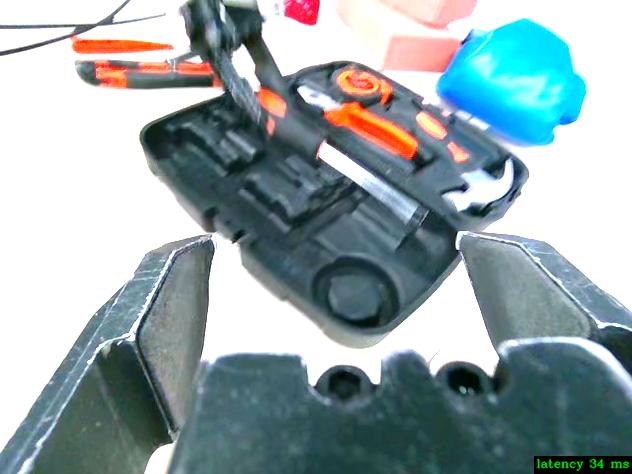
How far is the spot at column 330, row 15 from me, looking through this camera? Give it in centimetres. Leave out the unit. 59.8
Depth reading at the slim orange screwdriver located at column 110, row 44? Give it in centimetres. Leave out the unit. 40.0
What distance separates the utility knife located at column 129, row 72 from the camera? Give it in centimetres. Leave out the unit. 36.0
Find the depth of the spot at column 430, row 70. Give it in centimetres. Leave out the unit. 52.0
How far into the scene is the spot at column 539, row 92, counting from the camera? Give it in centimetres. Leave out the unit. 38.1
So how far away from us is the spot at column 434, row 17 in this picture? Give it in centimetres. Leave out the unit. 49.2
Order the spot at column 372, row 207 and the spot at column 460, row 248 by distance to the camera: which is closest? spot at column 460, row 248
